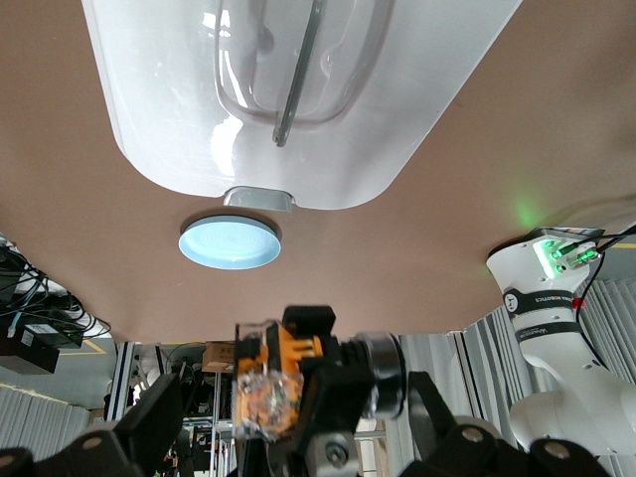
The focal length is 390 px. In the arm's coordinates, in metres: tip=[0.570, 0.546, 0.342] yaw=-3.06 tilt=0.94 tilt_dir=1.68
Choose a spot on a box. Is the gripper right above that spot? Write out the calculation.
Box: at (159, 109)
Spot straight below the gripper: (290, 122)
Gap right in the image ~ -0.091 m
Gap up in the image ~ -0.013 m, ignoring height (the point only appears above the landing spot because of the viewpoint)
Image right, in the arm's axes = (cos(yaw), sin(yaw)) = (cos(-3.06), sin(-3.06)) = (-0.997, -0.082)
Image up, in the arm's axes = (-sin(yaw), cos(yaw)) = (0.082, -0.997)
Move = gap right * image right + gap up * image up = -0.091 * (-0.997, -0.082) + (-0.013) * (0.082, -0.997) = (0.090, 0.020) m
Target = tip + move = (0.570, 0.546) + (0.090, 0.020) = (0.660, 0.566) m
Distance to move = sqrt(0.090**2 + 0.020**2) = 0.092 m
Lined up (within 0.02 m)? 0.092 >= 0.02, so no
